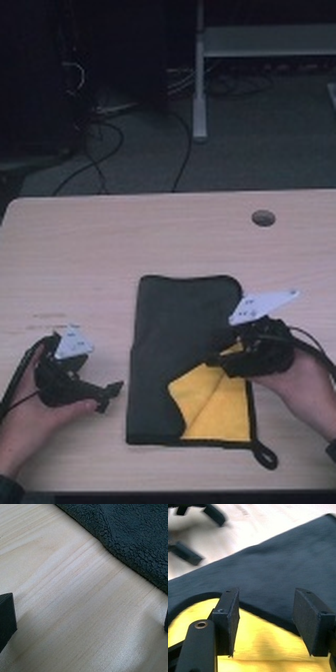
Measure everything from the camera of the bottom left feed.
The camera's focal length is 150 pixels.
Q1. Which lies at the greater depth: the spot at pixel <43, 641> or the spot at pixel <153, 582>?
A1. the spot at pixel <153, 582>

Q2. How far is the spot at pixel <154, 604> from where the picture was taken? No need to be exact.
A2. 4 inches

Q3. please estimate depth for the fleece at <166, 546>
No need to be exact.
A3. 5 inches

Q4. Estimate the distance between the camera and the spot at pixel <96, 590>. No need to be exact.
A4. 4 inches

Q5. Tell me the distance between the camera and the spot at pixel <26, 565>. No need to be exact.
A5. 5 inches

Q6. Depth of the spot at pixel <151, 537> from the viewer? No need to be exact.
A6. 5 inches

